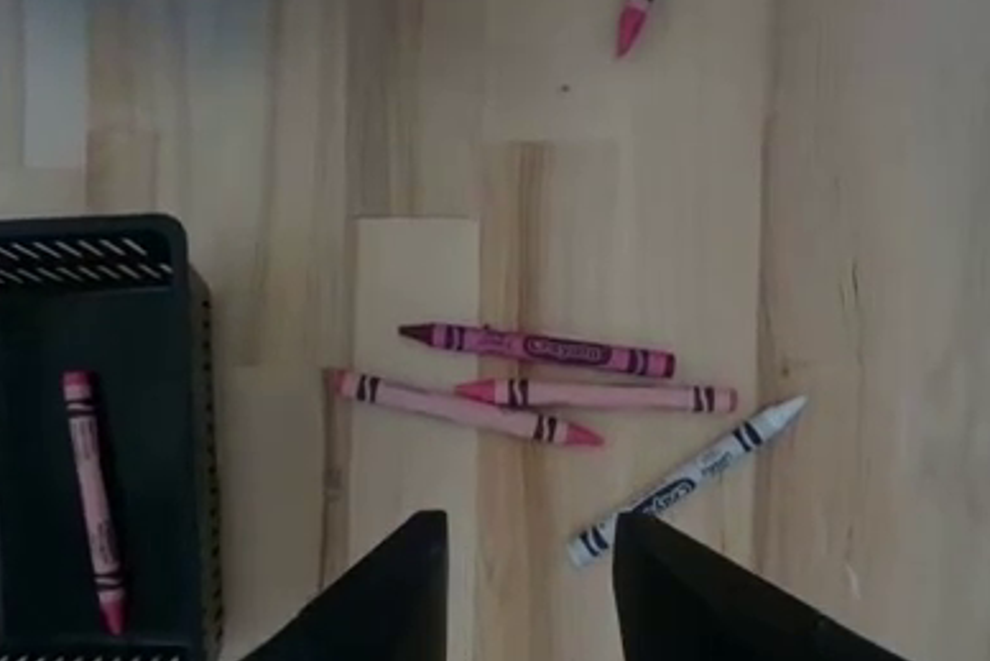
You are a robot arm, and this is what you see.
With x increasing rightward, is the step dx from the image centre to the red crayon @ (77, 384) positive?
no
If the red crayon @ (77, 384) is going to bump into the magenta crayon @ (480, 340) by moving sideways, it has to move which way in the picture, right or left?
right
